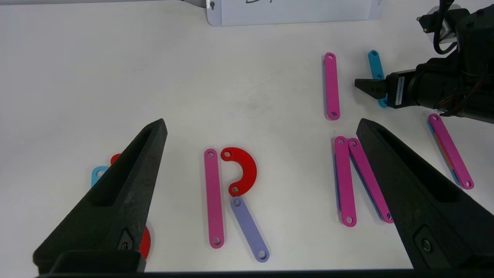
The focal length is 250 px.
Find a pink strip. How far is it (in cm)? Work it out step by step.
Location: (213, 193)
Edge pixels: (211, 148), (217, 248)
Span in pixels = sqrt((217 - 211)^2 + (248 - 148)^2) = 100 px
Real span ≈ 12.9 cm
Distance from the camera = focal length * real span / span in pixels = 250 * 12.9 / 100 = 32.2 cm
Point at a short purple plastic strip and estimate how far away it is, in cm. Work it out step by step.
Location: (239, 207)
Edge pixels: (234, 197), (265, 261)
Span in pixels = sqrt((265 - 234)^2 + (261 - 197)^2) = 71 px
Real span ≈ 8.7 cm
Distance from the camera = focal length * real span / span in pixels = 250 * 8.7 / 71 = 30.6 cm
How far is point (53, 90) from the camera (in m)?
0.363
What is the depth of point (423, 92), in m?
0.335
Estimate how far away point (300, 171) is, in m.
0.361
